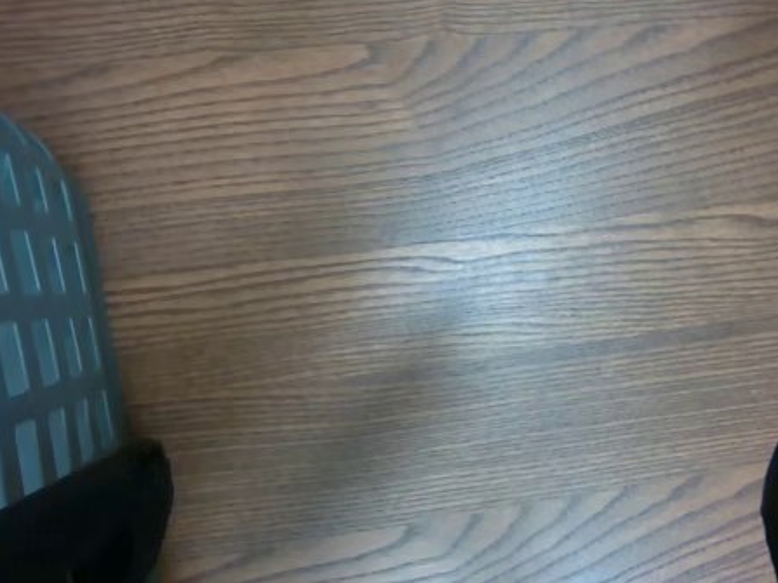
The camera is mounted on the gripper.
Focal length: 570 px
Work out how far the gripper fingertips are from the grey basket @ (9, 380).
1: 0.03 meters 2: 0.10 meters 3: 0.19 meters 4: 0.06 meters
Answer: 3
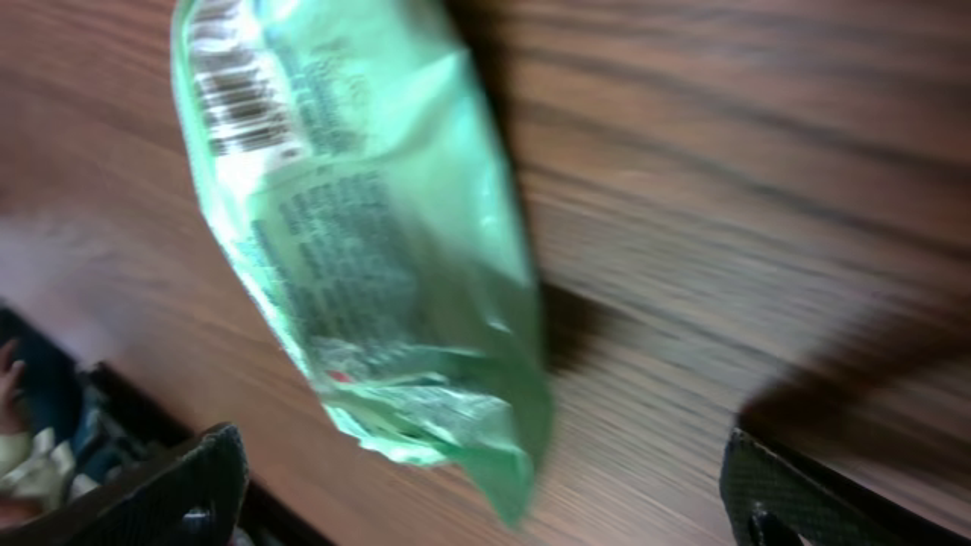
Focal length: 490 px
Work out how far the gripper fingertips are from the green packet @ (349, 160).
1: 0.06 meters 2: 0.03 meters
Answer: 1
